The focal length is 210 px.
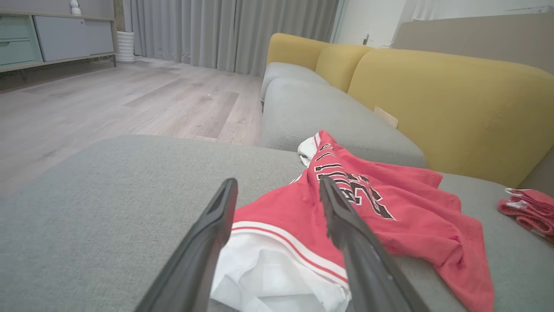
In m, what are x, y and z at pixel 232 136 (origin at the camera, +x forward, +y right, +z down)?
(1.342, -0.285, -0.184)

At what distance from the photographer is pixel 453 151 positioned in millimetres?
690

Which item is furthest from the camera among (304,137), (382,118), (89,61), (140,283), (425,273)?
(89,61)

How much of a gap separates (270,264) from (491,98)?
31.92 inches

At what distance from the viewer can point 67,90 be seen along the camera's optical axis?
151.9cm

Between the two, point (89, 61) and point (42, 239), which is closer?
point (42, 239)

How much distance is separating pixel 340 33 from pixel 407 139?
266.7 cm

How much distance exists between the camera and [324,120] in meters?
0.751

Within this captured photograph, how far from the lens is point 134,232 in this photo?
222 millimetres

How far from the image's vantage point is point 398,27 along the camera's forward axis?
1.595 m

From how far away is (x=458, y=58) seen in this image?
77.4cm

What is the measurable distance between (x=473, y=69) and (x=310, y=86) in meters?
0.795

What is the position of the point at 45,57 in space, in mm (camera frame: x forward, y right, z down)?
(1493, -1769, -827)

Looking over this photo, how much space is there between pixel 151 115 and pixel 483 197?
1669 mm

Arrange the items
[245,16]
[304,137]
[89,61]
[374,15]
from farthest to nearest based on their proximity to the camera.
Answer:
[245,16], [89,61], [374,15], [304,137]

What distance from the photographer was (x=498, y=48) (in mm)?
852

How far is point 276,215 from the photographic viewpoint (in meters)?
0.246

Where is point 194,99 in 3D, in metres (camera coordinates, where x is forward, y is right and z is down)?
(1.862, -0.735, -0.587)

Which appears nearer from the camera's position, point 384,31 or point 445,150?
point 445,150

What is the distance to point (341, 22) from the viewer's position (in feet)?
9.412

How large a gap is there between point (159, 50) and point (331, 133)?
3.688 meters

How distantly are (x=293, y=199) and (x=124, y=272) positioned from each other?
0.616 ft

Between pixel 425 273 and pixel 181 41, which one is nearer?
pixel 425 273
